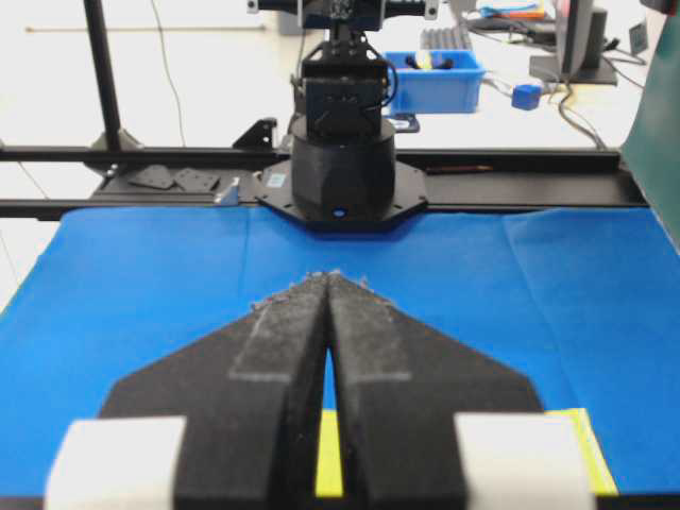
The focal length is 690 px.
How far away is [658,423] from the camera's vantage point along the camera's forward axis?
1.712 ft

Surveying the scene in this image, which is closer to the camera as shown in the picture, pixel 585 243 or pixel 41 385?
pixel 41 385

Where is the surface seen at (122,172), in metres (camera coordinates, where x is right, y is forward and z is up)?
(-0.287, 0.929, 0.124)

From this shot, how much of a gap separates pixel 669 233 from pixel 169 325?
1.767 feet

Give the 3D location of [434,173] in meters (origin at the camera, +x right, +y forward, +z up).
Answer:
(0.129, 0.907, 0.120)

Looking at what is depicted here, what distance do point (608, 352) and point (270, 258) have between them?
339 millimetres

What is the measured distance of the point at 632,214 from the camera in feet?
2.64

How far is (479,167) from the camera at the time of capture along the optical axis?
0.92 metres

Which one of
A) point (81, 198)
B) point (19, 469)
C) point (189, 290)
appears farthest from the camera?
point (81, 198)

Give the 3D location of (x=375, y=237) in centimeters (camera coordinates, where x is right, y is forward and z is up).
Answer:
(4.4, 76.3, 3.0)

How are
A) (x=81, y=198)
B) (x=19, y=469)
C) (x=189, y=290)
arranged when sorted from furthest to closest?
(x=81, y=198)
(x=189, y=290)
(x=19, y=469)

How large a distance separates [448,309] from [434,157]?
0.33 m

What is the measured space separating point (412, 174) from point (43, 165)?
51.4 cm

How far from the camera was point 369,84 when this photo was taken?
696 millimetres

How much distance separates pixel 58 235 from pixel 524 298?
505mm

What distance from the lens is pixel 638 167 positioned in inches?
33.35

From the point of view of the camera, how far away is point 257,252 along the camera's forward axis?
73.6 centimetres

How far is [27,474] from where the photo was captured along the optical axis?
18.97 inches

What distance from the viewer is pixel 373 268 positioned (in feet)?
2.33

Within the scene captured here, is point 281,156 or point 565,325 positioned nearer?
point 565,325

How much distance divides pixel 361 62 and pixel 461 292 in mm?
251

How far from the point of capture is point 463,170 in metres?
0.91
